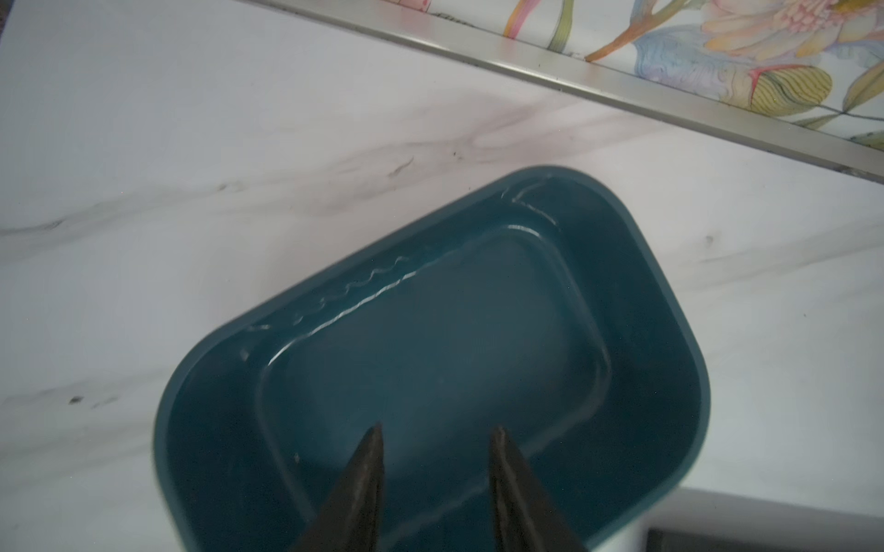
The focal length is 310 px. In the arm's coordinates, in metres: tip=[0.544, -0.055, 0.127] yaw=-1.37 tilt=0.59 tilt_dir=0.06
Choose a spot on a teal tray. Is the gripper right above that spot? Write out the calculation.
Teal tray: at (508, 315)
Spot straight below the gripper: (419, 371)
Offset right in the image ≈ 0.062 m
Offset up in the image ≈ 0.034 m
Image right, in the arm's axes = (cos(yaw), sin(yaw)) = (cos(-1.37), sin(-1.37)) = (0.199, -0.980)
Image up, in the arm's axes = (-sin(yaw), cos(yaw)) = (0.980, 0.199)
Move = offset right × image right + offset up × image up = 0.062 × (0.199, -0.980) + 0.034 × (0.980, 0.199) = (0.046, -0.054) m
New position = tip + move = (0.544, -0.055) + (0.046, -0.054) = (0.590, -0.109) m
Distance to move = √(0.046² + (-0.054)²) = 0.071 m
Lined up (within 0.02 m)? 0.071 ≥ 0.02, so no
